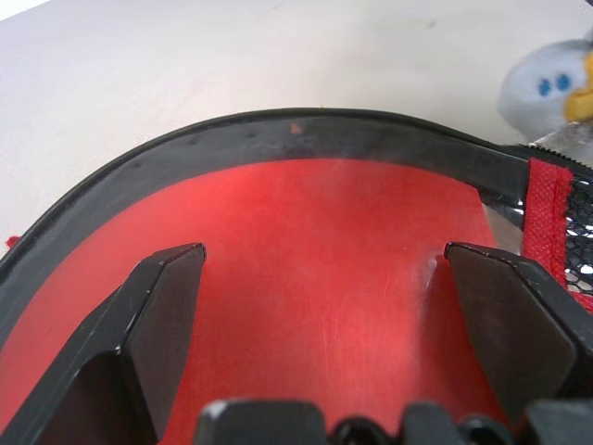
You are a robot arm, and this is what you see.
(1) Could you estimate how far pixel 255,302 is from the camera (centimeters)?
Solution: It's about 10.2 centimeters away.
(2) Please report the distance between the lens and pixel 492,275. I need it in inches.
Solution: Looks like 3.2 inches.
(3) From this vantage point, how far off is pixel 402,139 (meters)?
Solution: It's 0.132 meters away.
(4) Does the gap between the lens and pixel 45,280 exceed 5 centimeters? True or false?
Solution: true
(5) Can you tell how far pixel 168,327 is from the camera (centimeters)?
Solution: I'd estimate 7.3 centimeters.
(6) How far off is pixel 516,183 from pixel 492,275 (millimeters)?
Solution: That's roughly 55 millimeters.
